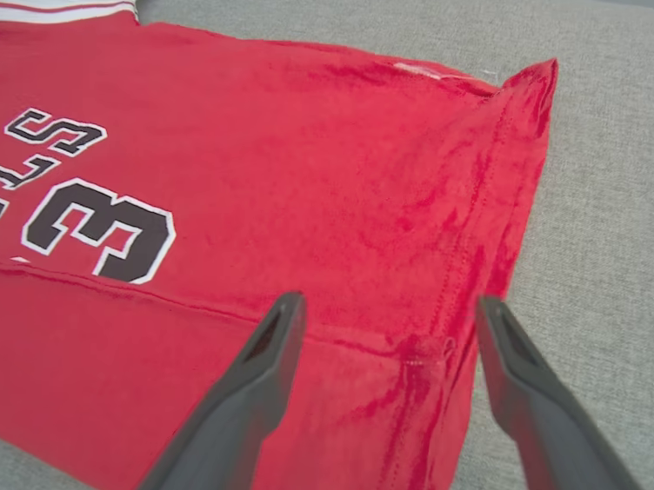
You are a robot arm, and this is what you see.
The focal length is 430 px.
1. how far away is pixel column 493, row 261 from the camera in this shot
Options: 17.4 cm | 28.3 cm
17.4 cm
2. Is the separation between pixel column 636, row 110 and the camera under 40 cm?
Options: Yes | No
Yes
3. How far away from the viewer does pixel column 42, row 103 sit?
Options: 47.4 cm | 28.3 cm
28.3 cm
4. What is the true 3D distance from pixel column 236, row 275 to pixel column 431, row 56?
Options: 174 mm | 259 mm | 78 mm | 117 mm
174 mm
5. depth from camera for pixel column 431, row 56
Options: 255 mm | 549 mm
255 mm
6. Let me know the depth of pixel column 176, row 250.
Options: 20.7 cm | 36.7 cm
20.7 cm
